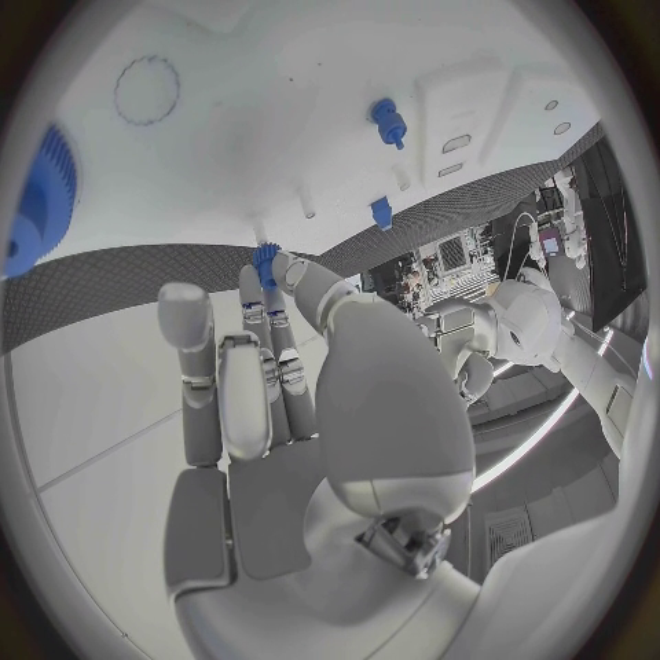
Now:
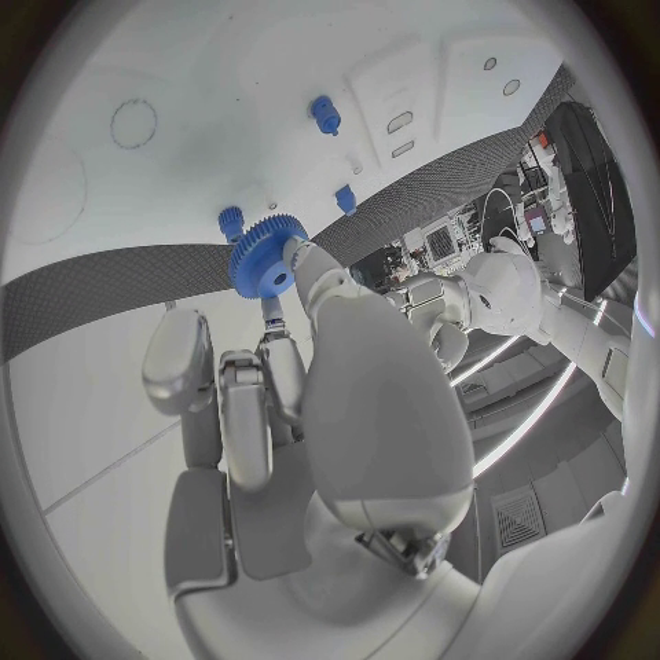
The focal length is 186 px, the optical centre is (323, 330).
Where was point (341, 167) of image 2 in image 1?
[385, 179]
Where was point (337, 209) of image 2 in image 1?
[371, 221]
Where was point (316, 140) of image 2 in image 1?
[368, 148]
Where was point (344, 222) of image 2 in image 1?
[371, 231]
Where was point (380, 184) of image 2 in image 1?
[416, 200]
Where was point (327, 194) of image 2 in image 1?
[363, 205]
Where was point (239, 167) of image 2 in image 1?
[278, 165]
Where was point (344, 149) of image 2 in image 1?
[393, 161]
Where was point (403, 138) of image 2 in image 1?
[454, 159]
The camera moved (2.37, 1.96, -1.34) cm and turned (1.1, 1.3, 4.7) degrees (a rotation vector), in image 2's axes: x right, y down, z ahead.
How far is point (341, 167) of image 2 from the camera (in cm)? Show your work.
In image 1: (385, 179)
Lens distortion: too large to triangulate
Depth by eye ≈ 14.9 cm
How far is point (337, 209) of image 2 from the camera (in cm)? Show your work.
In image 1: (371, 221)
Lens distortion: too large to triangulate
Depth by eye ≈ 22.9 cm
